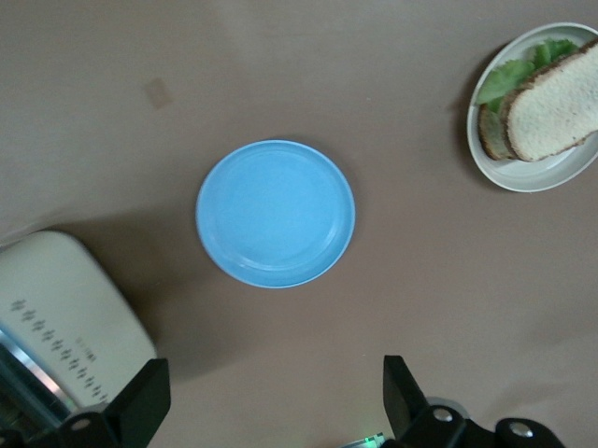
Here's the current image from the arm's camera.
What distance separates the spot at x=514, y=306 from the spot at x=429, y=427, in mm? ~566 millimeters
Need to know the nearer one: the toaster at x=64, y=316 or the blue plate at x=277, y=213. the toaster
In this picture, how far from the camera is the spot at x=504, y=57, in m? ~0.430 meters
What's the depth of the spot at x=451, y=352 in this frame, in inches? ~23.3 inches
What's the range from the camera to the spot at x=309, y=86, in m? ~0.431 meters
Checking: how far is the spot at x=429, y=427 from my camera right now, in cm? ~9.8 centimeters
